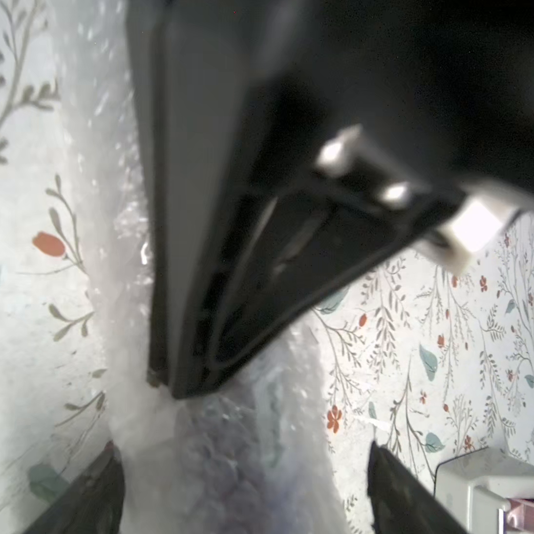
Prompt: Give me the depth of the grey tape dispenser at (506, 493). Use centimeters. Reply in plain English.
Response: It's roughly 25.9 cm from the lens.

Prompt: Which direction, left or right, aligns the end effector with the grey tape dispenser at (506, 493)? Reply in plain English.
Response: Looks like right.

Prompt: How much should the hand move up or down, in its own frame, to line up with the grey tape dispenser at (506, 493)? Use centimeters. Reply in plain English.
Response: Go 16.9 cm down.

